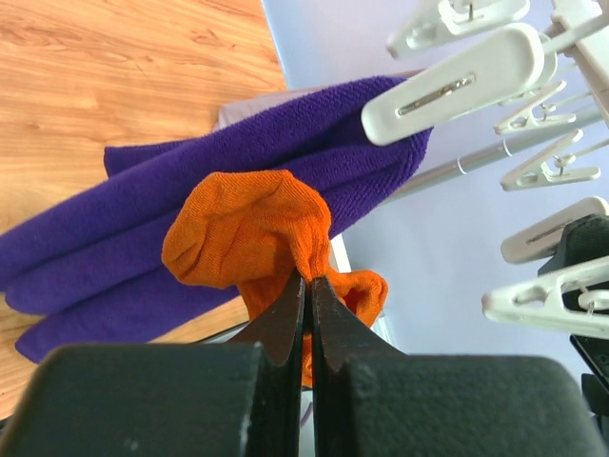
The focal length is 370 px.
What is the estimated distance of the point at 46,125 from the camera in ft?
1.238

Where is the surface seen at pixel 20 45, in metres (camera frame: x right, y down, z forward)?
(-0.300, -0.192, 0.380)

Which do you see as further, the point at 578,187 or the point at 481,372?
the point at 578,187

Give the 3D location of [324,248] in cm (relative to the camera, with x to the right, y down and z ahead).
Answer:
(0.5, 0.6, 13.5)

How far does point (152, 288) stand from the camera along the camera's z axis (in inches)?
7.53

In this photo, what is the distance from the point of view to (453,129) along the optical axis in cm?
55.2

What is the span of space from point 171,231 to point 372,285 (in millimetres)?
91

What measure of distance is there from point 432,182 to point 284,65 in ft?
1.311

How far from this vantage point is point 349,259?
73.6cm

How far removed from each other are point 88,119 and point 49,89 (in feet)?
0.145

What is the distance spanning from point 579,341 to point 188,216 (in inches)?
7.73

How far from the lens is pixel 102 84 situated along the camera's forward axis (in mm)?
432

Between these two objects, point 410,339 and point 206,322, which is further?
point 410,339

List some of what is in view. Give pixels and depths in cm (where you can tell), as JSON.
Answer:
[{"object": "orange-red sock", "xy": [249, 227], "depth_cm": 13.9}, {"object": "dark purple cloth", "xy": [143, 256]}]

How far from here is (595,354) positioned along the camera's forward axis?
0.589ft

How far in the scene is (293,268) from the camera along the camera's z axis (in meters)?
0.142

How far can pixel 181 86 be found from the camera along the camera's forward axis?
1.683 ft

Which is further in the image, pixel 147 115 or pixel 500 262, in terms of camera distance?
pixel 500 262
